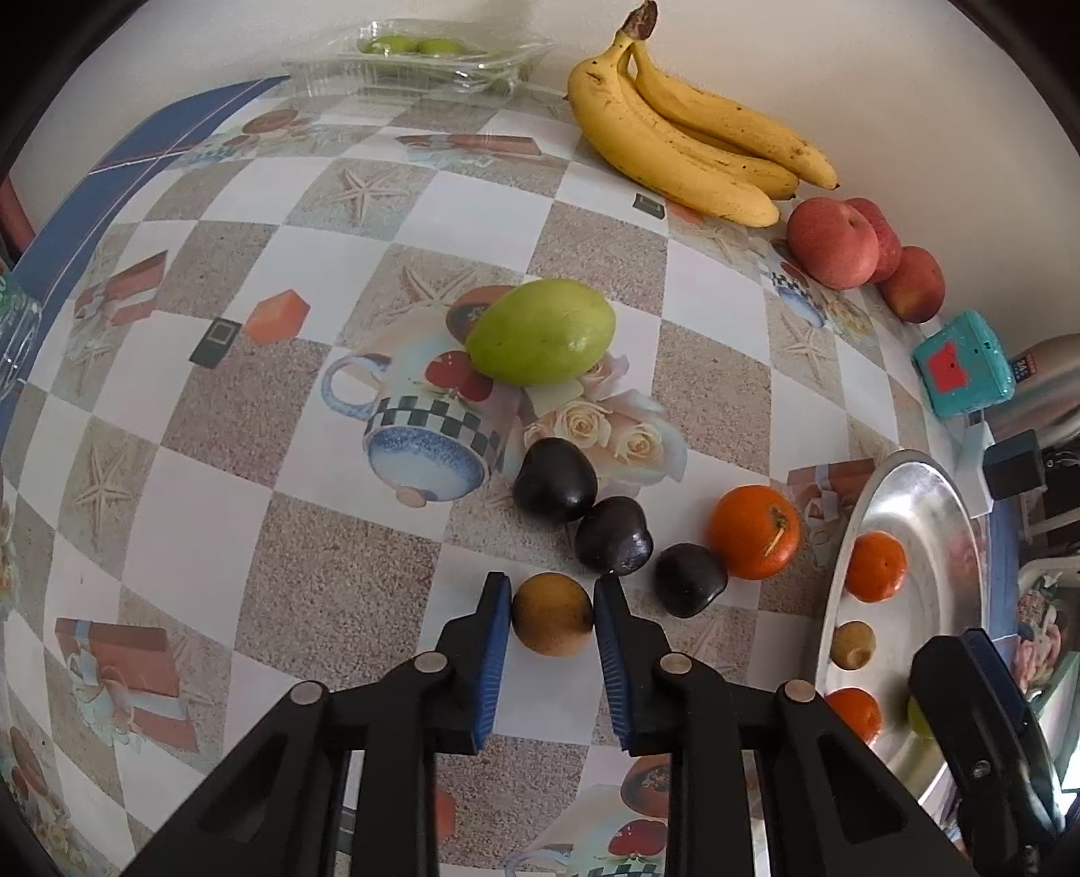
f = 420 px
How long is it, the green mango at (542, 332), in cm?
5.4
